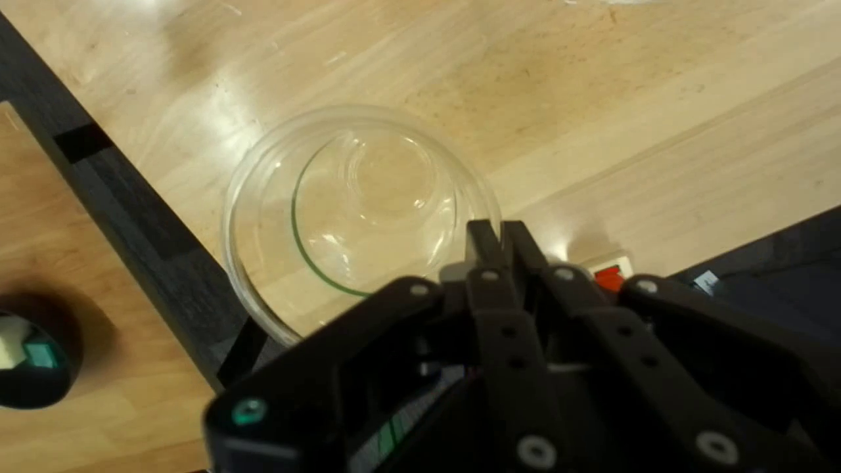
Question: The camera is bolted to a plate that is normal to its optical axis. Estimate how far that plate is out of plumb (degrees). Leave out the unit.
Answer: 63

